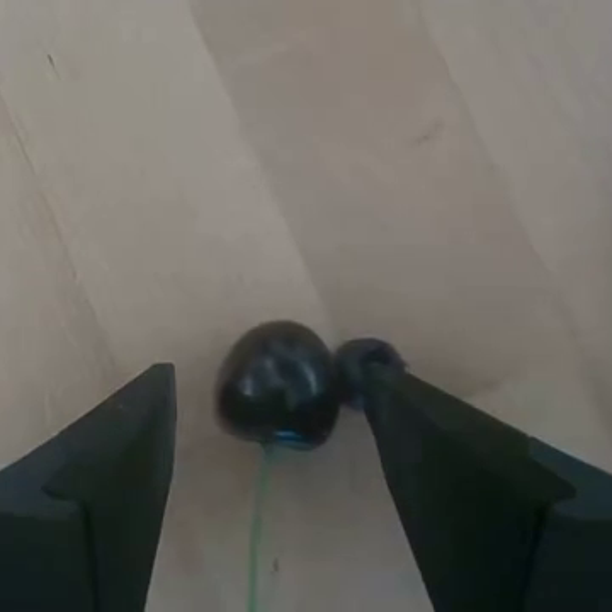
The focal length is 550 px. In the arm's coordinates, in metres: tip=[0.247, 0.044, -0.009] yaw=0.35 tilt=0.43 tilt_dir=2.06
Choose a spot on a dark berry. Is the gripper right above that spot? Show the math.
Dark berry: at (279, 386)
Where the gripper would land: (284, 400)
Error right in the image ≈ -0.001 m
Error up in the image ≈ 0.004 m
Image right, in the arm's axes = (cos(yaw), sin(yaw)) = (cos(0.35), sin(0.35)) = (0.939, 0.343)
Image up, in the arm's axes = (-sin(yaw), cos(yaw)) = (-0.343, 0.939)
Move = error right * image right + error up * image up = -0.001 * (0.939, 0.343) + 0.004 * (-0.343, 0.939) = (-0.002, 0.003) m
New position = tip + move = (0.247, 0.044) + (-0.002, 0.003) = (0.245, 0.047) m
Distance to move = sqrt((-0.002)^2 + 0.003^2) = 0.004 m
Lined up (within 0.02 m)? 0.004 < 0.02, so yes
